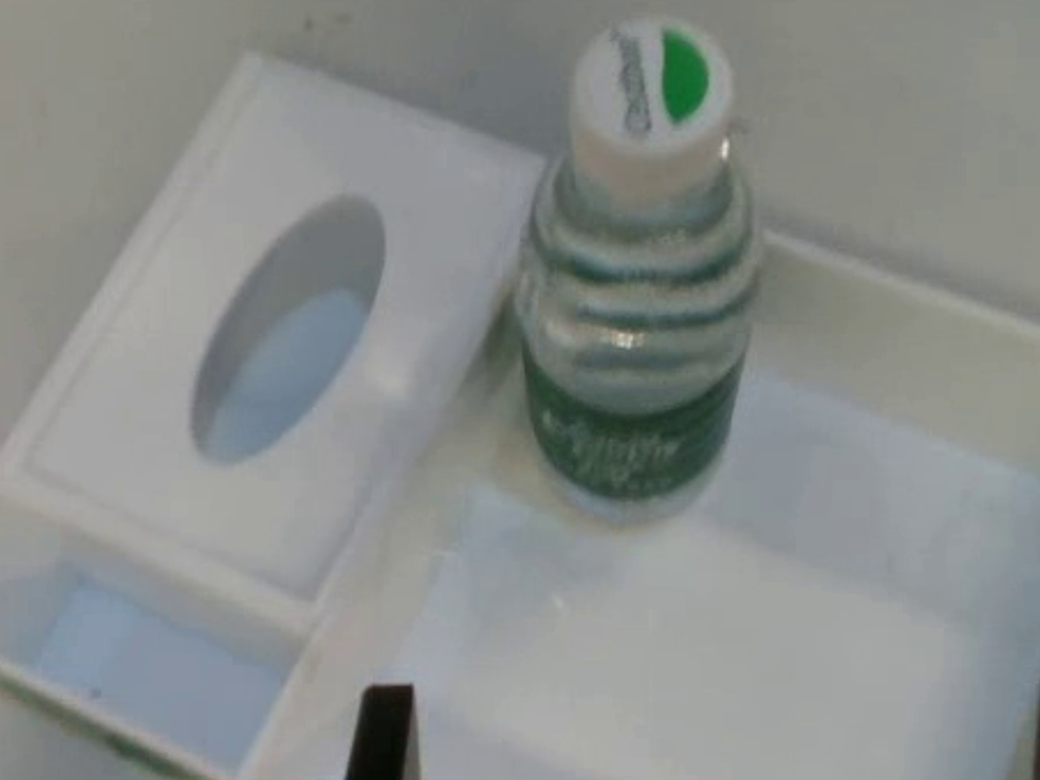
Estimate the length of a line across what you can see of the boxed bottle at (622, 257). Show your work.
True size ≈ 5.5 cm
Endpoints: (523, 241), (757, 279)
Size in pixels = sqrt((757 - 523)^2 + (279 - 241)^2) = 237 px
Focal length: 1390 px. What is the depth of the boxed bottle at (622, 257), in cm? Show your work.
Distance = focal length * true size / size in pixels = 1390 * 5.5 / 237 = 32.3 cm
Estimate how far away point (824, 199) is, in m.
0.480
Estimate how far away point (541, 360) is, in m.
0.353
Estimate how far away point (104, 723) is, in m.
0.352
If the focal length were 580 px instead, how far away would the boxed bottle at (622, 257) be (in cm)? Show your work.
Distance = focal length * true size / size in pixels = 580 * 5.5 / 237 = 13.5 cm
